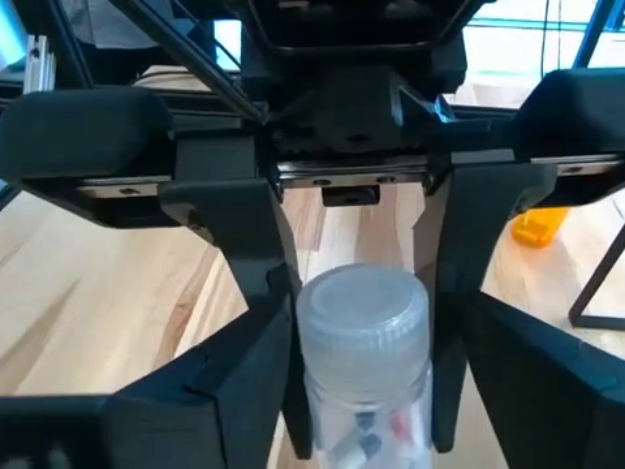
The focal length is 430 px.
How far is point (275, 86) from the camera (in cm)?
10.7
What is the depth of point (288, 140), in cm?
11.4
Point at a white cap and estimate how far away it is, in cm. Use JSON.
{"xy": [362, 305], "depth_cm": 10.1}
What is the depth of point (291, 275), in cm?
12.0
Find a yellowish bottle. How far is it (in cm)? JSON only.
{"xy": [535, 227], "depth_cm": 37.9}
